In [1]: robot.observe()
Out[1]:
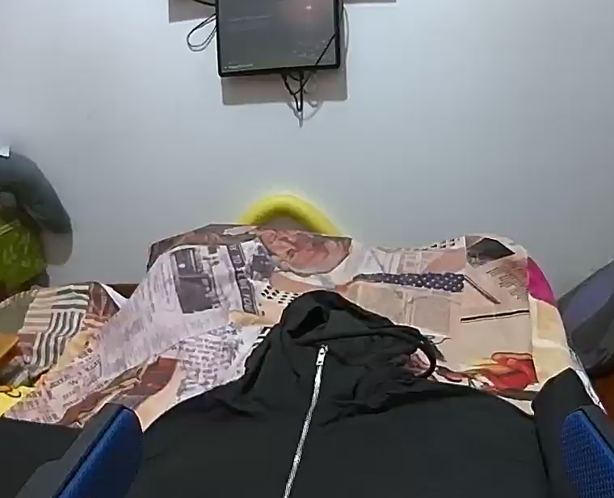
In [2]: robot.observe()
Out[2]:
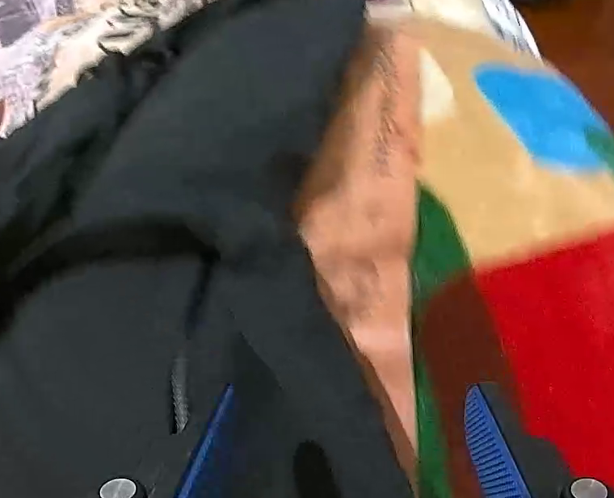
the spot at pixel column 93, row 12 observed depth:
2 feet
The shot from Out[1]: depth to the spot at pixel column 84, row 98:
5 feet
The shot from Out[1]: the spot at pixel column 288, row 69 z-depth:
5 feet
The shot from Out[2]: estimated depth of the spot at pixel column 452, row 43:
1 foot
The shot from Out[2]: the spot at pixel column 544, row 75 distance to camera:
1 foot
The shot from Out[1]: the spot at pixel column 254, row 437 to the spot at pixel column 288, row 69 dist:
4 feet
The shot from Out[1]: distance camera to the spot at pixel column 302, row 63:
5 feet
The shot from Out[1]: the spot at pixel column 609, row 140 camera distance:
5 feet
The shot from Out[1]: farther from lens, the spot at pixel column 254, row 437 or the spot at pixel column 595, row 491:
the spot at pixel column 254, row 437
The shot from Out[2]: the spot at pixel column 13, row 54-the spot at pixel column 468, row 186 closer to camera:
the spot at pixel column 468, row 186
